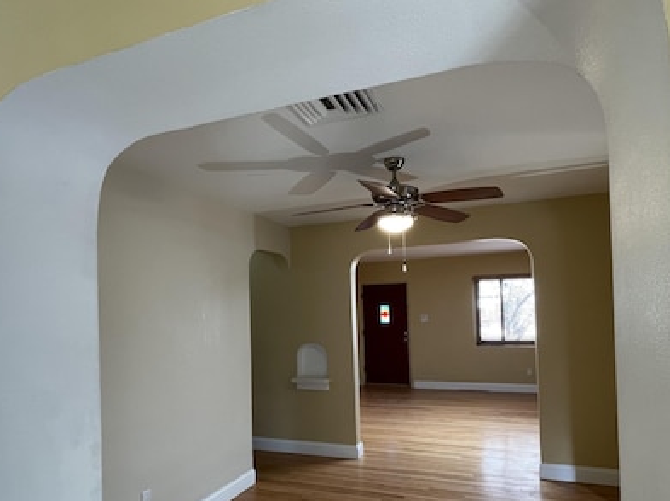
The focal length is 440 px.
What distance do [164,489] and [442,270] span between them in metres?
6.37

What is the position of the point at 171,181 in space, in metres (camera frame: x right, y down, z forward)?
(-1.13, -0.45, 3.05)

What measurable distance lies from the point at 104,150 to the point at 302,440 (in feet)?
13.0

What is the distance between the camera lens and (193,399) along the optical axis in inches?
122

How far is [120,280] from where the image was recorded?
2600 mm

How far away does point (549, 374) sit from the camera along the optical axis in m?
3.74

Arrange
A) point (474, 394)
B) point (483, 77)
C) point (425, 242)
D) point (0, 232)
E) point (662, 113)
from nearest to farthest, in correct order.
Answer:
point (662, 113) → point (0, 232) → point (483, 77) → point (425, 242) → point (474, 394)

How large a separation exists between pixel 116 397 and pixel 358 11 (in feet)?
8.15

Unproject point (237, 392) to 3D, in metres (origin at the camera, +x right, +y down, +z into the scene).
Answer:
(-0.84, 1.25, 3.63)

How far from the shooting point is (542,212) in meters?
3.93

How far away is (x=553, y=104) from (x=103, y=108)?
1973 mm

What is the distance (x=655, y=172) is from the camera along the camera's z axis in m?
0.61

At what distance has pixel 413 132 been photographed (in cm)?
242

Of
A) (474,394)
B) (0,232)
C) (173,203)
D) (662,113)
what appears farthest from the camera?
(474,394)

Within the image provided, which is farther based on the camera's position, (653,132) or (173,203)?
(173,203)

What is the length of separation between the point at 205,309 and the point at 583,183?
308 centimetres

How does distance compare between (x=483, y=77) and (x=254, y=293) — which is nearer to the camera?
(x=483, y=77)

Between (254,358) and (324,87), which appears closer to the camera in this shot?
(324,87)

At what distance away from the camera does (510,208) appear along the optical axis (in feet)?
13.3

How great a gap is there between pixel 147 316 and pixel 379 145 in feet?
5.90

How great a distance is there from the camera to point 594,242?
3741mm

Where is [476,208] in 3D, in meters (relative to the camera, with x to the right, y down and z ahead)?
(1.31, -0.36, 4.15)

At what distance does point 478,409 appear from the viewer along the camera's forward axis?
6.12 metres
